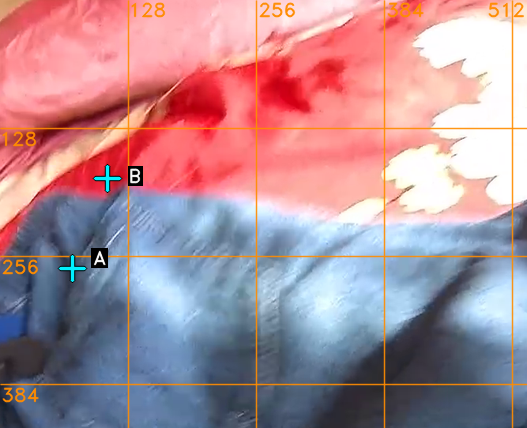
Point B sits three hundred fifty-seven millimetres from the camera.
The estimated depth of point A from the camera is two hundred twenty-two millimetres.
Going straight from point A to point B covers one hundred forty-seven millimetres.
